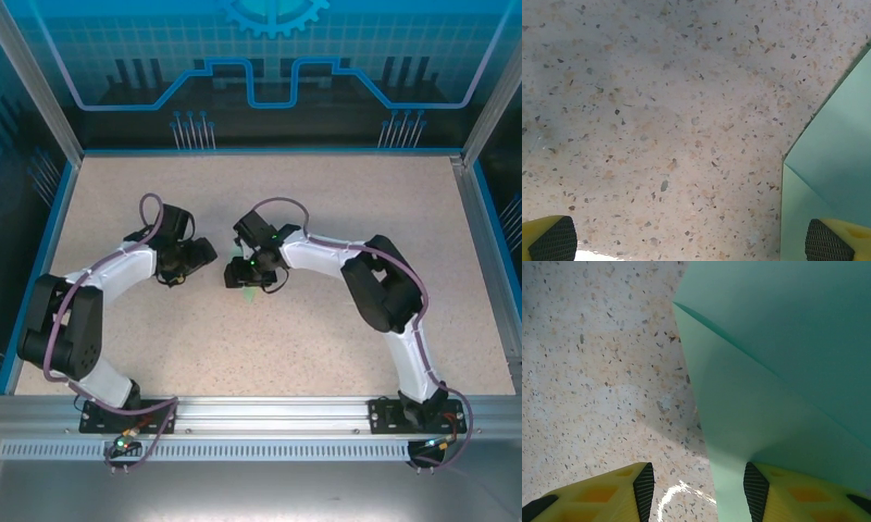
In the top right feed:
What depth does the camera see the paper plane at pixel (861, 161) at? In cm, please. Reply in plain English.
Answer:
Depth: 18.7 centimeters.
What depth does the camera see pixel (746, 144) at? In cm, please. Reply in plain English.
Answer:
Depth: 15.2 centimeters.
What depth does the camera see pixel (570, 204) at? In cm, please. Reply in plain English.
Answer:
Depth: 12.5 centimeters.
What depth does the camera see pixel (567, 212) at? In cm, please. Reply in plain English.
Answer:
Depth: 12.5 centimeters.
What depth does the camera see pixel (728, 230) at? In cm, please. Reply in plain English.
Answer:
Depth: 15.9 centimeters.
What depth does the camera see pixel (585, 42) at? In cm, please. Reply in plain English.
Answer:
Depth: 11.4 centimeters.
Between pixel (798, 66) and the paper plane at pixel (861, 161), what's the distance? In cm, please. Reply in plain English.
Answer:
The distance is about 8.0 centimeters.
